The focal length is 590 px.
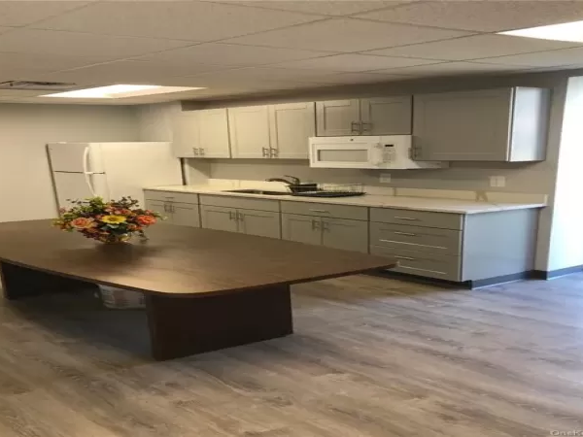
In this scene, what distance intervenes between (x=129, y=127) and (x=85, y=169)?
1924 mm

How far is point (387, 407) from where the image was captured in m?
2.99

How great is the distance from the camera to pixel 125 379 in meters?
3.35

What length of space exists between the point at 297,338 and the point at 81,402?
4.94 feet

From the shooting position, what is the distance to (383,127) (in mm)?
5791

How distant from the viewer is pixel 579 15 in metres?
2.82

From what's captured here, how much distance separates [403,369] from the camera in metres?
3.47

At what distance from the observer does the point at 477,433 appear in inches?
107

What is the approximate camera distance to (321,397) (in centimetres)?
310

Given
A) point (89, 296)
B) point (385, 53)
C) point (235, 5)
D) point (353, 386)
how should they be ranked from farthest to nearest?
1. point (89, 296)
2. point (385, 53)
3. point (353, 386)
4. point (235, 5)

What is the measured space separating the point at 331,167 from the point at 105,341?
3.13 meters

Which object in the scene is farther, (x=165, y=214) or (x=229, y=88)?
(x=165, y=214)

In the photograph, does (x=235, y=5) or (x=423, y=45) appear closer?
(x=235, y=5)

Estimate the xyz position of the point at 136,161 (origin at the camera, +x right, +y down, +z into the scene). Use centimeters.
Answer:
(-208, -76, 788)

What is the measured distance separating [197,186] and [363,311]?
4034 millimetres

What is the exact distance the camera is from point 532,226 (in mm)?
5437

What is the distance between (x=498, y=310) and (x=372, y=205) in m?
1.50

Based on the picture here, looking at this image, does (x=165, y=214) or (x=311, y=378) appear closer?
(x=311, y=378)

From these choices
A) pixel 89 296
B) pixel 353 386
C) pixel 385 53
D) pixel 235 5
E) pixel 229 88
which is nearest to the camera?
pixel 235 5

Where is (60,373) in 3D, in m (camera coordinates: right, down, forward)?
(-1.36, 0.91, 3.45)

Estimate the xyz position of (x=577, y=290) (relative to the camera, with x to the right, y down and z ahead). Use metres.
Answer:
(2.40, 0.61, 5.10)

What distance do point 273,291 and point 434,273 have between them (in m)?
1.83

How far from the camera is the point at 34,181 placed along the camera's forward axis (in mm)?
8445
